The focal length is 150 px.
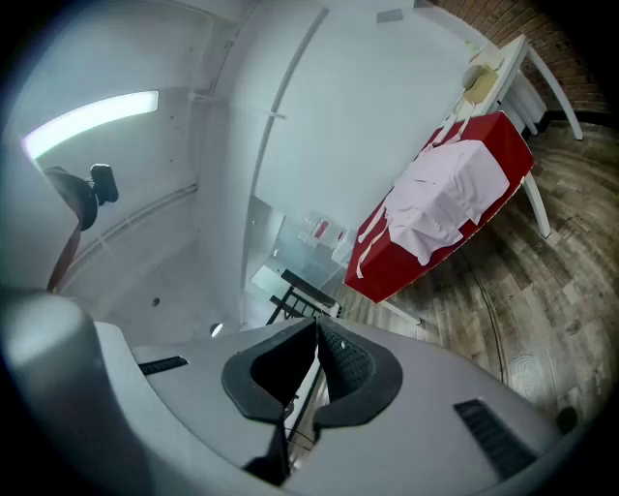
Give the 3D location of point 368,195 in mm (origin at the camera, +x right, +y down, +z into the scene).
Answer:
(507, -483, 1300)

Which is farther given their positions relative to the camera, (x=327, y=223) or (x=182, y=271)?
(x=182, y=271)

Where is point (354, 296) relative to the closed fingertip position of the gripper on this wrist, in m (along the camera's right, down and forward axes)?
(0.676, 0.818, 2.285)

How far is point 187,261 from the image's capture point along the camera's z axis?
3063 millimetres

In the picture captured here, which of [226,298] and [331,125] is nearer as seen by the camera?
[331,125]

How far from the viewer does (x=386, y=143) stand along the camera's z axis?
3.268 ft

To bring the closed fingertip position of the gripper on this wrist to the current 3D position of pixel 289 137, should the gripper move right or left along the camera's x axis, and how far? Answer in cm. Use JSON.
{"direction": "left", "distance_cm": 25.2}

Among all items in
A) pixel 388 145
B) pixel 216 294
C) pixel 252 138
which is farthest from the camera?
pixel 216 294

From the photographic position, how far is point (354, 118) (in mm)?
972

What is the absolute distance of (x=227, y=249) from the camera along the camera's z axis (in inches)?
111.48

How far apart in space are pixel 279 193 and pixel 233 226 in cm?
120.6

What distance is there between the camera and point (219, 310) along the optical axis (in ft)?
14.396

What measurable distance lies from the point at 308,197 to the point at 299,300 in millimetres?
1898

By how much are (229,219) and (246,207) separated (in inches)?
21.82

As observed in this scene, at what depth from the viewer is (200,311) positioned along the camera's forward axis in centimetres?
382.6

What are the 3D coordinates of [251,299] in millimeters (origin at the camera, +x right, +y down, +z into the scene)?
(-2127, 1796, 4506)

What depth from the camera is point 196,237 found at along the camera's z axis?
310.7cm

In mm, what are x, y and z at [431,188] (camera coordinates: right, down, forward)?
(517, -257, 525)

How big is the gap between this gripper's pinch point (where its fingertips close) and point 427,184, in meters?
0.801

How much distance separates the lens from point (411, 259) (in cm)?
65.0

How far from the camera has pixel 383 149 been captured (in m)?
1.032

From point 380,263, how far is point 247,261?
3069mm

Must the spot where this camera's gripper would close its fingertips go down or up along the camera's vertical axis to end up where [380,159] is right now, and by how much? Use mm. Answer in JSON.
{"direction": "up", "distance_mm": 797}

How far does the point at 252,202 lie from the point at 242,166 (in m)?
0.539

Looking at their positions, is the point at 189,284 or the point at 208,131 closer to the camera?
the point at 208,131

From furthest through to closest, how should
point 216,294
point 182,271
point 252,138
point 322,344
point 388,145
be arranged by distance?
point 216,294
point 182,271
point 252,138
point 388,145
point 322,344

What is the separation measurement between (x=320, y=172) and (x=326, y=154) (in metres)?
0.187
